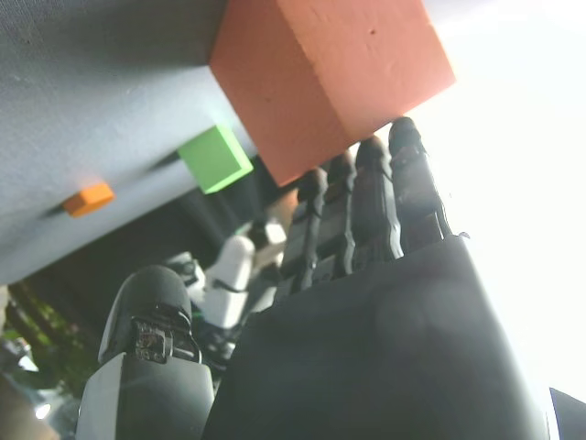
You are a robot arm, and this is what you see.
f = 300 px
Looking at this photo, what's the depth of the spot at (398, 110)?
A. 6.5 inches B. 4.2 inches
A

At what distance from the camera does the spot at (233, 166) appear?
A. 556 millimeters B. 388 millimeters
B

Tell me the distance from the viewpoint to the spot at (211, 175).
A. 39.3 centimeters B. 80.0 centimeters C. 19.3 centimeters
A

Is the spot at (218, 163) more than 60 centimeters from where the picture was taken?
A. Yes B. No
B

